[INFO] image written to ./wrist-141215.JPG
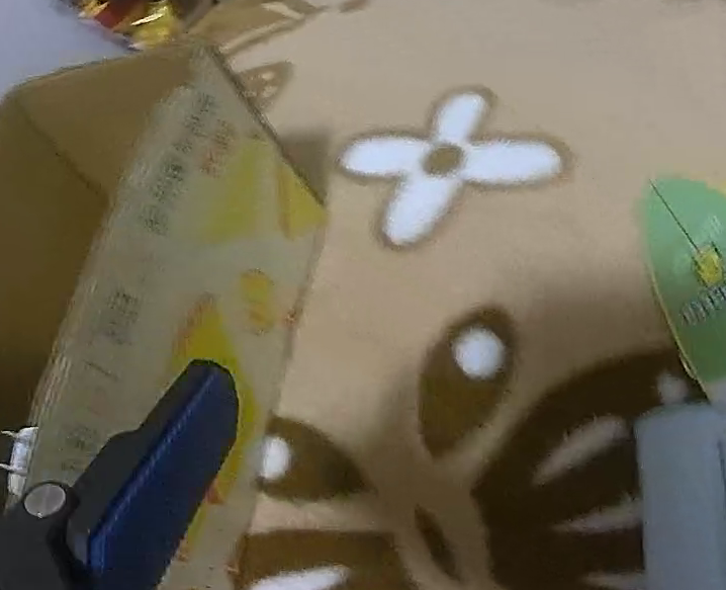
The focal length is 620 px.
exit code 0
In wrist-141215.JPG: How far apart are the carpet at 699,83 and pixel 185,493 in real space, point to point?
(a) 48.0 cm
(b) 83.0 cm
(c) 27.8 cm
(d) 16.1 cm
c

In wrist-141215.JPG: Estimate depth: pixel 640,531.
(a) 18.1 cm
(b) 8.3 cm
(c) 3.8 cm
a

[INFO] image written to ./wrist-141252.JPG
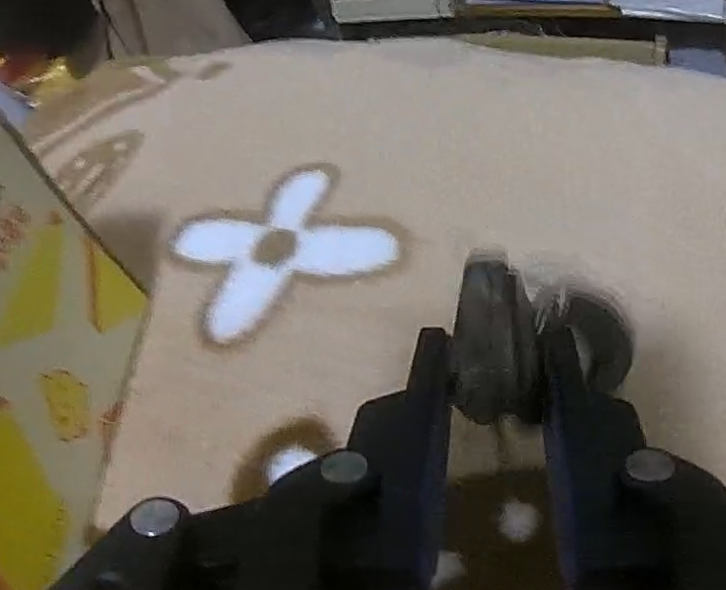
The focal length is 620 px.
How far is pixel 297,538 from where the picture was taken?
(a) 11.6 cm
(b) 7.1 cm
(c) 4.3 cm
b

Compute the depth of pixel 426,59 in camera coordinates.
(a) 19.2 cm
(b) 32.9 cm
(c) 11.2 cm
b

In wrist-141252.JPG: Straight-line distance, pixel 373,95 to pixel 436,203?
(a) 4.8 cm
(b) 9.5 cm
b

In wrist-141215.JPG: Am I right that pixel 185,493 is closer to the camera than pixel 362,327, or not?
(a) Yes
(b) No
a

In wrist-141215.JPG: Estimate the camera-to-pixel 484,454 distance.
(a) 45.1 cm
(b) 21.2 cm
b

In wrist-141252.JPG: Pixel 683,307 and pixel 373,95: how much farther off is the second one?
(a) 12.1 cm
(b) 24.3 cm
a

